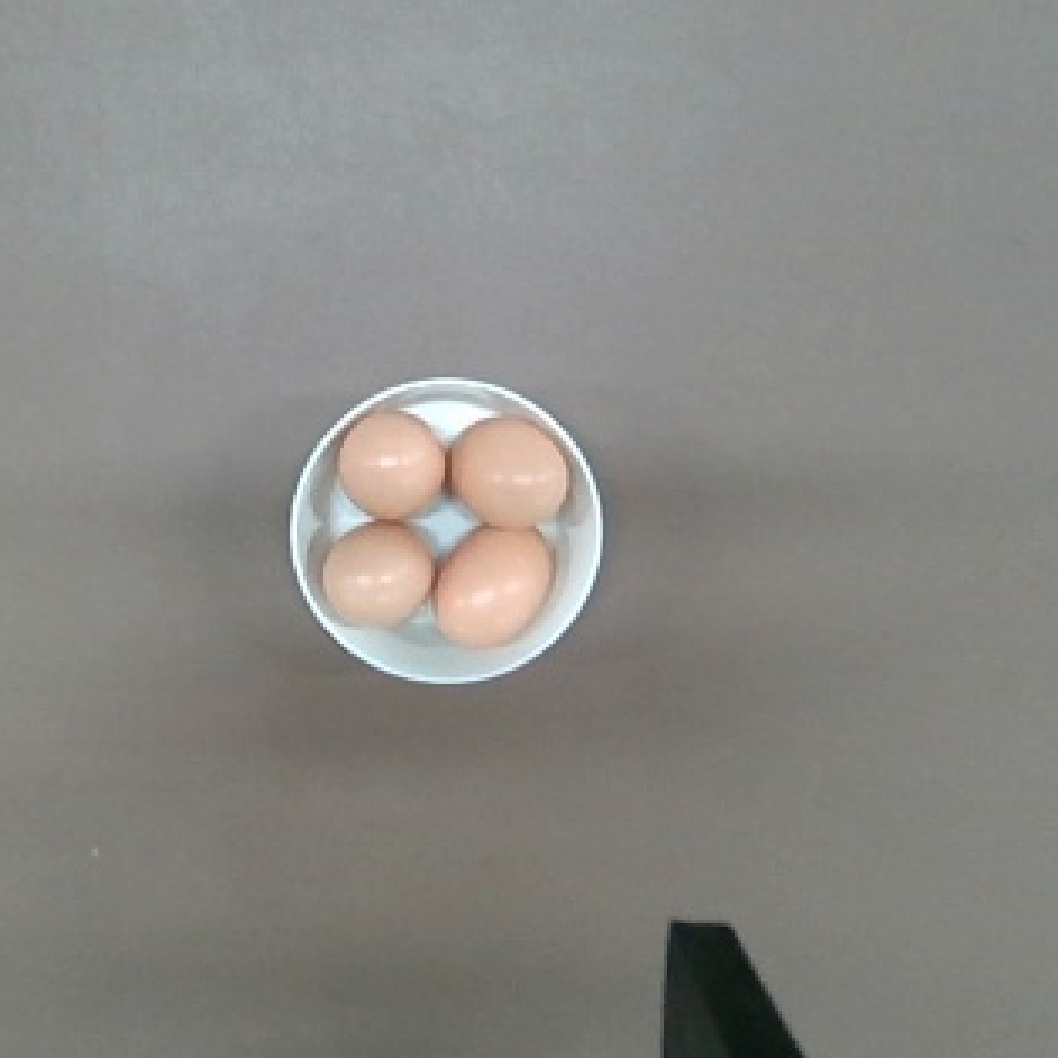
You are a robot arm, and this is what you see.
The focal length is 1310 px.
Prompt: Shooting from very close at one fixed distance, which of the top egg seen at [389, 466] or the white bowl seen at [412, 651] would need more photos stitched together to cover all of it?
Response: The white bowl

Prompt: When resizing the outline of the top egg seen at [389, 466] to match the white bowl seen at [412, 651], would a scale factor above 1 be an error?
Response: No

